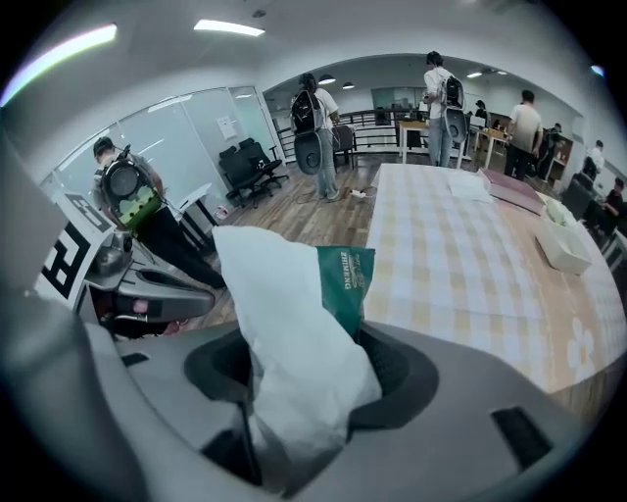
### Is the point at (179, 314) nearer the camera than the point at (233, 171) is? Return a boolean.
True

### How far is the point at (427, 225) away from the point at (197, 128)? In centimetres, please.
They're about 319.0 centimetres apart.

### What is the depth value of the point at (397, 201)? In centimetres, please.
The depth is 37.7 centimetres.

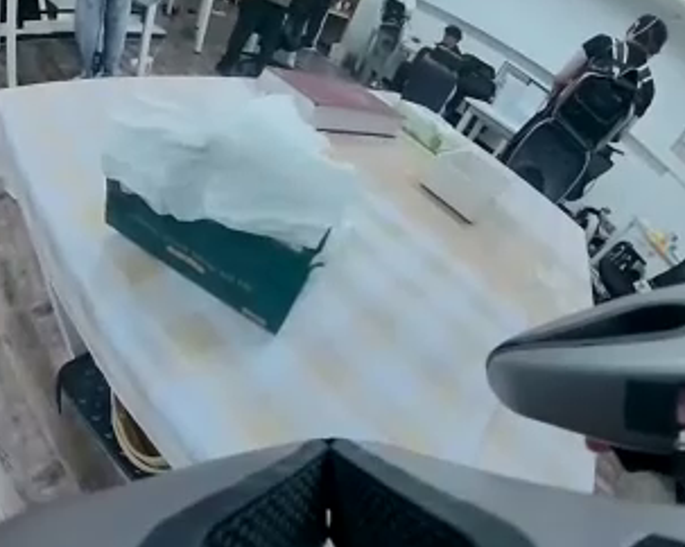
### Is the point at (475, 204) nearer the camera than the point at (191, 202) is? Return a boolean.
False

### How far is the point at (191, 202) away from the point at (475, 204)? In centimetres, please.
They're about 47.9 centimetres apart.

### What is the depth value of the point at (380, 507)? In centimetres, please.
The depth is 7.8 centimetres.

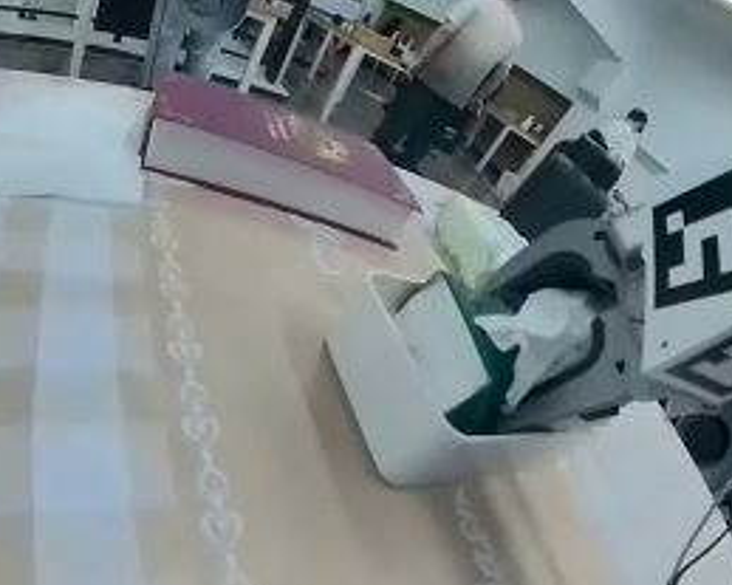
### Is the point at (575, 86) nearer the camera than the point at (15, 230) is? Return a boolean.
False

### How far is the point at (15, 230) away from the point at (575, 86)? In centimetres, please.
They're about 579.0 centimetres apart.

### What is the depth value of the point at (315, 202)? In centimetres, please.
The depth is 42.0 centimetres.

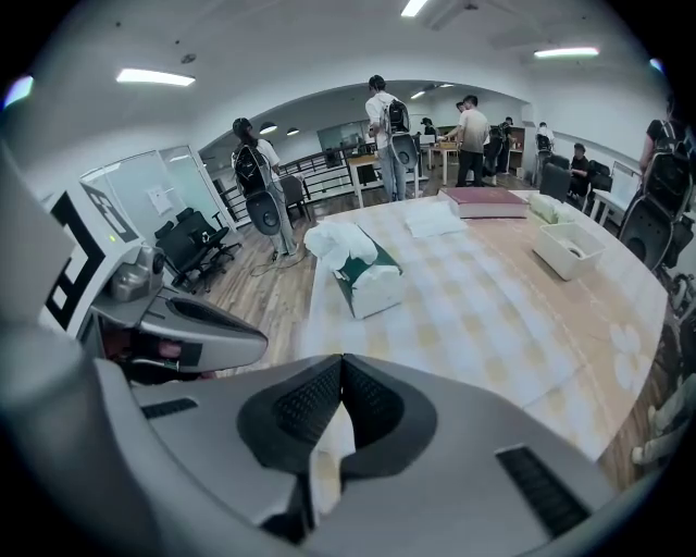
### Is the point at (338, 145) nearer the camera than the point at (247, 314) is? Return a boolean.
False

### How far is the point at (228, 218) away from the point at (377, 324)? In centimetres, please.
They're about 424.4 centimetres apart.

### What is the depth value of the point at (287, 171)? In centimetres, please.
The depth is 298.8 centimetres.

